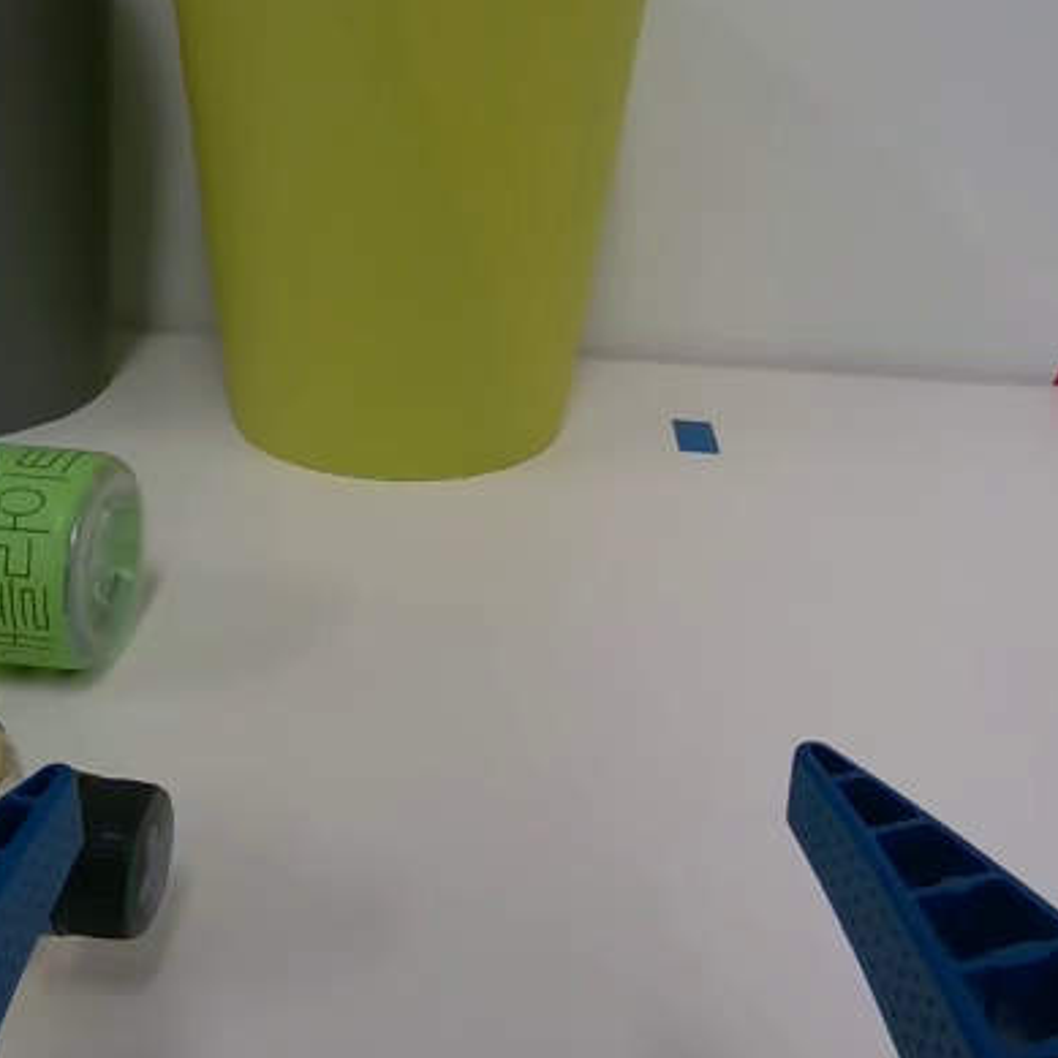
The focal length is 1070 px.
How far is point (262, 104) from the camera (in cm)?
38.0
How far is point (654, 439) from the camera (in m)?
0.495
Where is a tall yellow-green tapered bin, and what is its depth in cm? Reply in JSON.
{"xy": [406, 126], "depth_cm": 37.2}
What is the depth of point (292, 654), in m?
0.331
